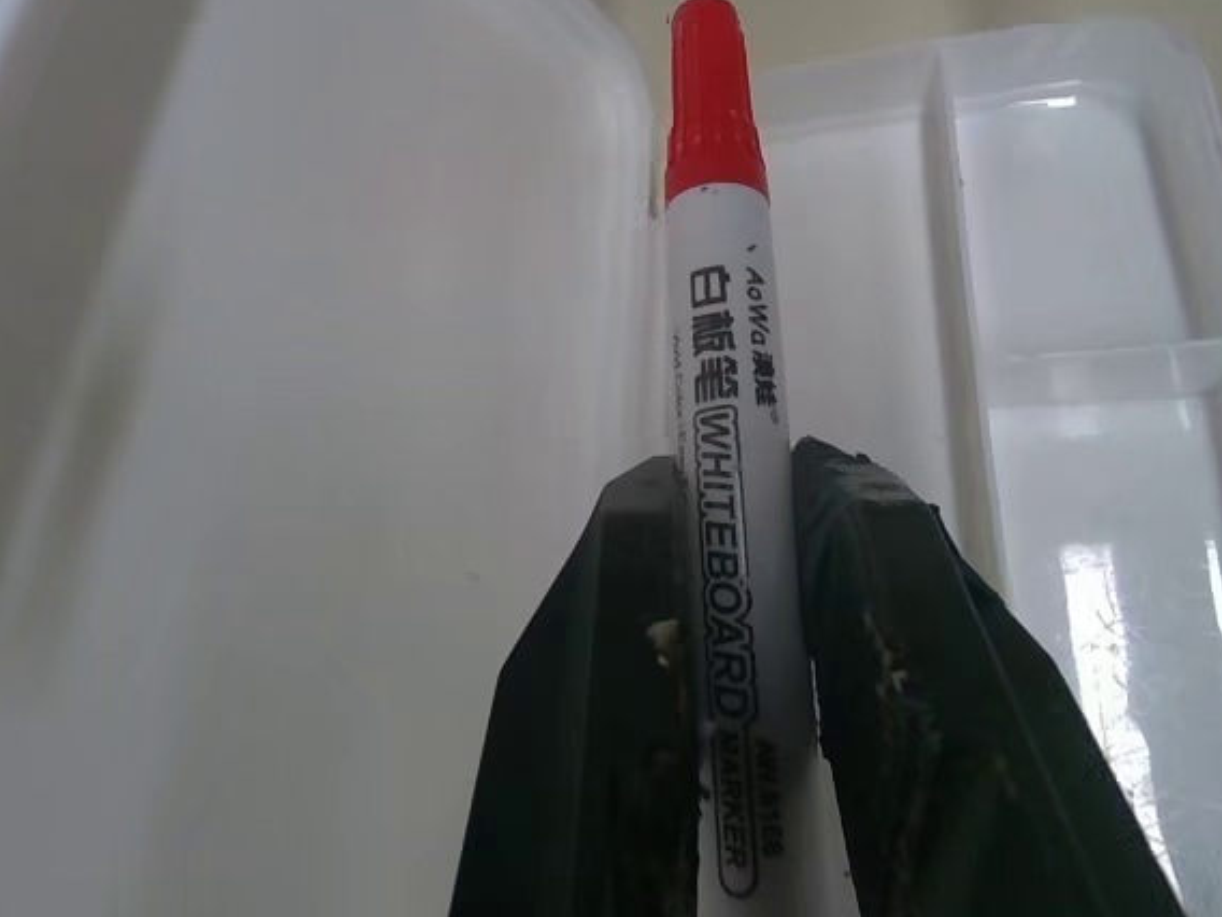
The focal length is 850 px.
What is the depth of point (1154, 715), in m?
0.11
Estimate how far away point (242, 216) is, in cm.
8.5
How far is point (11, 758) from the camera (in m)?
0.06
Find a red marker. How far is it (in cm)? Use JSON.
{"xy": [758, 831], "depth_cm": 7.7}
